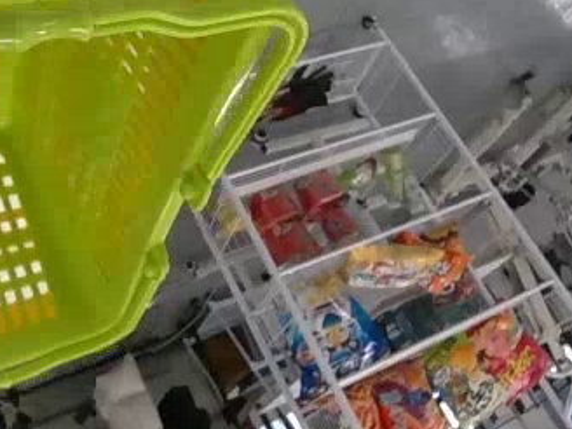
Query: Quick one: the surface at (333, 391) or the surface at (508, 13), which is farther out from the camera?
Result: The surface at (508, 13)
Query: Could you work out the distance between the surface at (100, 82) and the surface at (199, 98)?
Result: 10 centimetres
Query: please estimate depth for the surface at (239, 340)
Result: 412 centimetres
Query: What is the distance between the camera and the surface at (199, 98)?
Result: 30 centimetres
